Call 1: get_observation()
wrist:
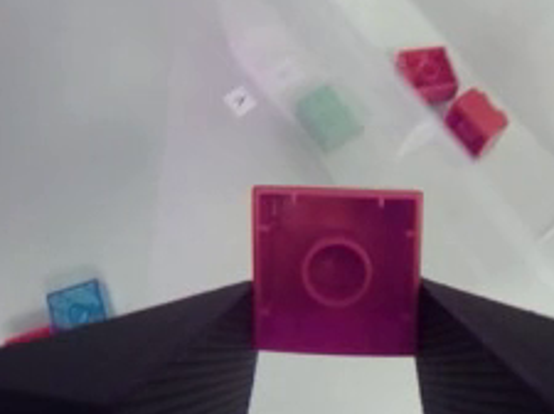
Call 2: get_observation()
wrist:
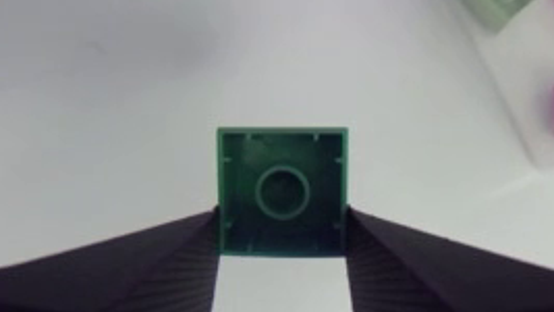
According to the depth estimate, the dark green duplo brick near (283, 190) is 0.107 m from the camera.
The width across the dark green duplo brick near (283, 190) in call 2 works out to 0.029 m.
